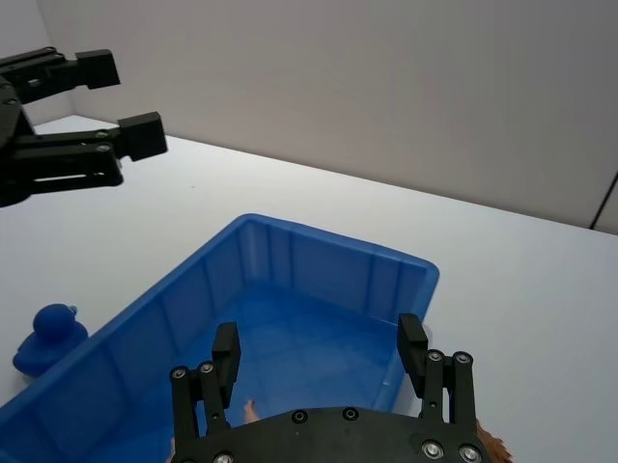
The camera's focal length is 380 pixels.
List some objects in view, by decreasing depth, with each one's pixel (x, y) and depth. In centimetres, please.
- blue plastic bin: [315, 311]; 34.2 cm
- blue rubber duck: [57, 332]; 28.9 cm
- brown object: [251, 416]; 23.4 cm

